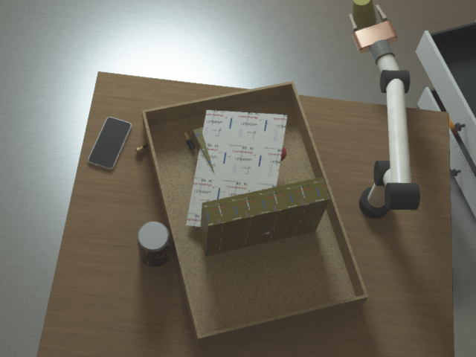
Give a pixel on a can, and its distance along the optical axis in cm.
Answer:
(153, 244), 180.7 cm

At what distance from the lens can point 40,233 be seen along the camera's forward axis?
2712 millimetres

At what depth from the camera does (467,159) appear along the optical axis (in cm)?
292.5

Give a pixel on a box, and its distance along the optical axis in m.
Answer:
[262,216], 1.760 m

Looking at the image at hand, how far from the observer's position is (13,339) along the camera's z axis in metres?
2.546

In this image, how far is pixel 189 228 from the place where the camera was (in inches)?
76.56

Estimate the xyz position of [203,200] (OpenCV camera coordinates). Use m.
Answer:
(-0.084, 0.053, 1.937)

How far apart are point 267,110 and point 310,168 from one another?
0.201 meters

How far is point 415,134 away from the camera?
2.105 meters

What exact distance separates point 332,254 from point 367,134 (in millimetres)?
360

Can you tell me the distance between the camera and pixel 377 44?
6.806ft

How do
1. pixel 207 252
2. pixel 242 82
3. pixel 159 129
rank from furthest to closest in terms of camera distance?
1. pixel 242 82
2. pixel 159 129
3. pixel 207 252

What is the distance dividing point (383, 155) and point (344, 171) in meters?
0.115

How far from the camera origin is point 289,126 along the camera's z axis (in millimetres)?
2091

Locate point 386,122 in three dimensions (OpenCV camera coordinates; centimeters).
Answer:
(39.4, -14.9, 211.7)

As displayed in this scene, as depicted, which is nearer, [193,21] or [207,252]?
[207,252]

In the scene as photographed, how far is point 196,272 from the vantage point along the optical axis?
1896mm

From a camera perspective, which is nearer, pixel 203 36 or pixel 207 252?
pixel 207 252

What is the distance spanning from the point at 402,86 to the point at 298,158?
0.317 metres
